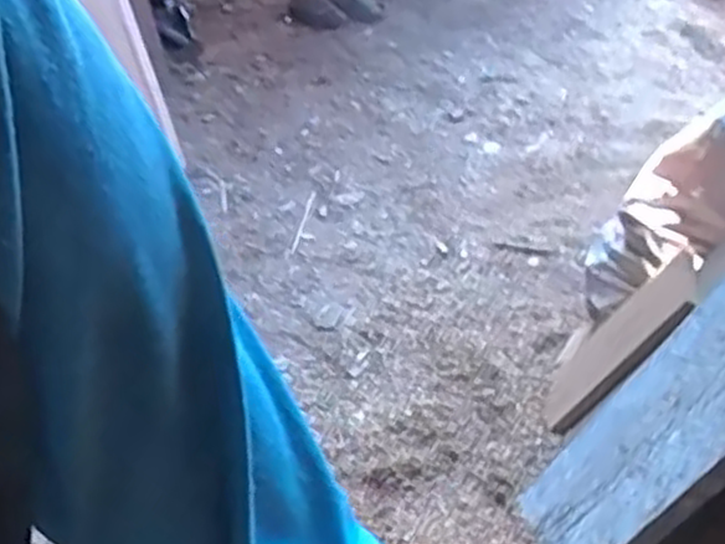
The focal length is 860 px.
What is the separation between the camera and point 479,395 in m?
1.710

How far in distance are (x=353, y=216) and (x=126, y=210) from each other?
6.964 ft

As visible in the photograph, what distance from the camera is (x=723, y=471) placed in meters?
1.098

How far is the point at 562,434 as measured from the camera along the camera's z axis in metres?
1.576

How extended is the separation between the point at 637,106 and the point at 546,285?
0.984 metres

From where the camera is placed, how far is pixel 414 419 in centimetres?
168.5

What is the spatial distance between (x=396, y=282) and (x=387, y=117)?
0.848 metres

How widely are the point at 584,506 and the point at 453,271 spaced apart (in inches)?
36.77

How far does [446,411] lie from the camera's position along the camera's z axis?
5.594 ft

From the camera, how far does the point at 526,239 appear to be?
2.313 metres

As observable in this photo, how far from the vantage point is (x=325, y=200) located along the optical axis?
2.405m

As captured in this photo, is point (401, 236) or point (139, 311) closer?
point (139, 311)

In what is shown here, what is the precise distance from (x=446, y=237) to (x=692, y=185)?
0.799m

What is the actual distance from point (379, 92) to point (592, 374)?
59.65 inches

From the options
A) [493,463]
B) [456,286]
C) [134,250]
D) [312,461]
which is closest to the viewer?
[134,250]

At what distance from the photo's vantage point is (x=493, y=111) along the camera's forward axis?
286.3 centimetres

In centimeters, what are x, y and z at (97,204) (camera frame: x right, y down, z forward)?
(-6.3, -1.6, 20.2)

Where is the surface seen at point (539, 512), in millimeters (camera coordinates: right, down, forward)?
(282, 387, 1368)

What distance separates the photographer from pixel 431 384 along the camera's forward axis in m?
1.769

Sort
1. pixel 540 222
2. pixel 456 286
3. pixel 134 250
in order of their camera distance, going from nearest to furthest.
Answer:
pixel 134 250 < pixel 456 286 < pixel 540 222

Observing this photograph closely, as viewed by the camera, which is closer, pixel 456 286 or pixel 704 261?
pixel 704 261

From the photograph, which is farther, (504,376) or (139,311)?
(504,376)

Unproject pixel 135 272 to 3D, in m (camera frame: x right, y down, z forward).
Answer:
(-0.058, 0.000, 0.216)
